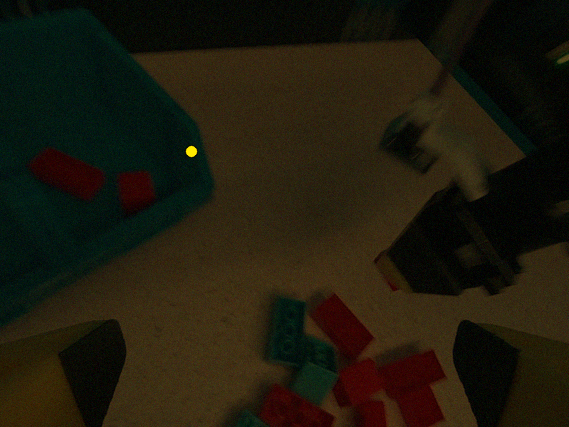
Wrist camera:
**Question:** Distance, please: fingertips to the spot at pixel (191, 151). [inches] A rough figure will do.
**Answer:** 11

